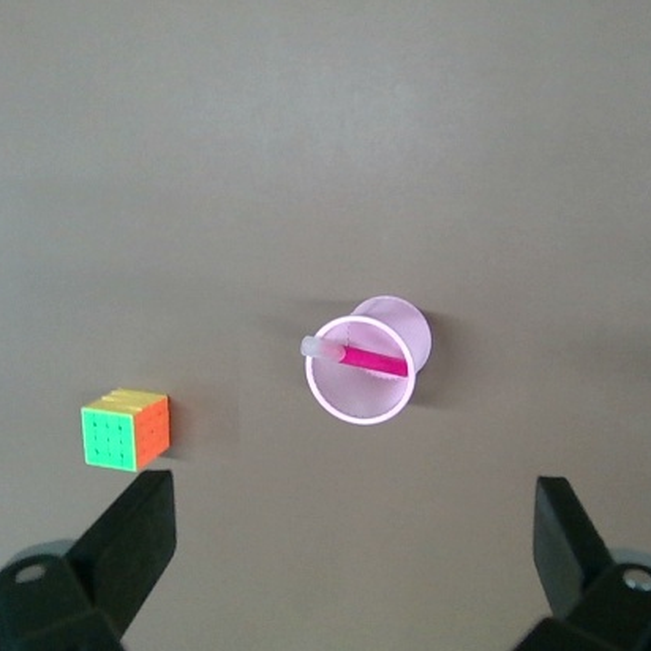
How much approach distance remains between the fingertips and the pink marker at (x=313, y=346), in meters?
0.315 meters
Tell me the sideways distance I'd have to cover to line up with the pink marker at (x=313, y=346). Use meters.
left: 0.052 meters
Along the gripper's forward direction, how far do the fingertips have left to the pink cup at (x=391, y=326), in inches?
12.5 inches
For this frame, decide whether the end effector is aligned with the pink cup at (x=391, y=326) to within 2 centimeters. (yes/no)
yes
